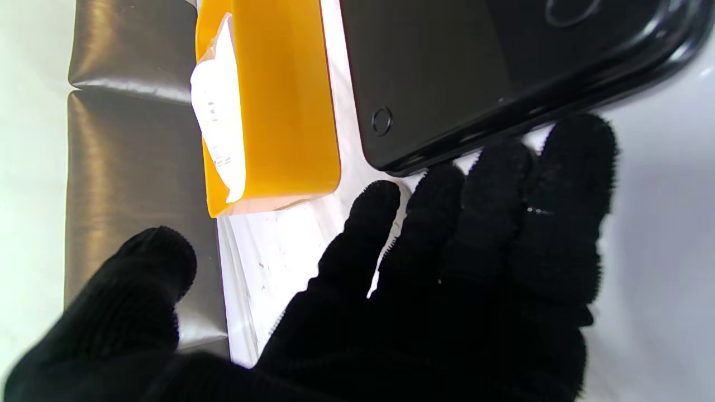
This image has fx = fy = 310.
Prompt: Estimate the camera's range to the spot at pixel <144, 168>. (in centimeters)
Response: It's about 46.0cm away.

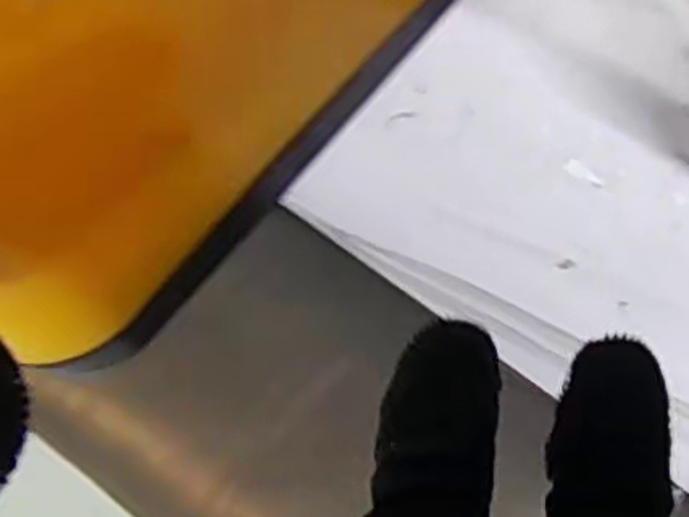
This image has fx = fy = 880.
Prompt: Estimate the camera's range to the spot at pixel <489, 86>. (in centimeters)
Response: It's about 22.6cm away.

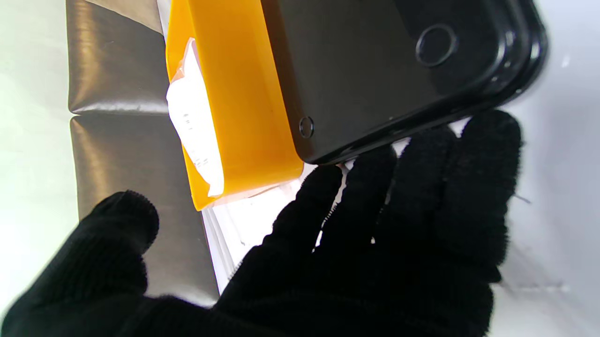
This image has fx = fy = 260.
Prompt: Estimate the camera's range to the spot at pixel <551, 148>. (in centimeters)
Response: It's about 7.6cm away.

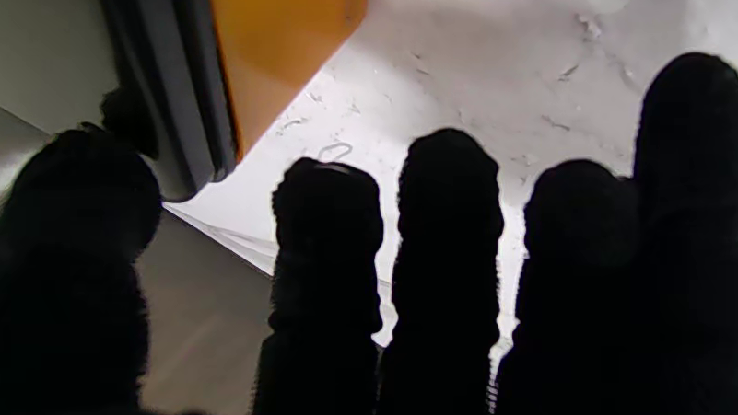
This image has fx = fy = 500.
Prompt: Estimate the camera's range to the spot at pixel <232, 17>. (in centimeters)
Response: It's about 9.2cm away.

